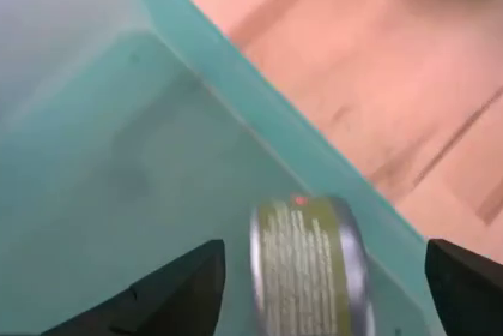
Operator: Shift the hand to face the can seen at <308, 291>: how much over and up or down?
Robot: 6 mm to the left; 14 mm down.
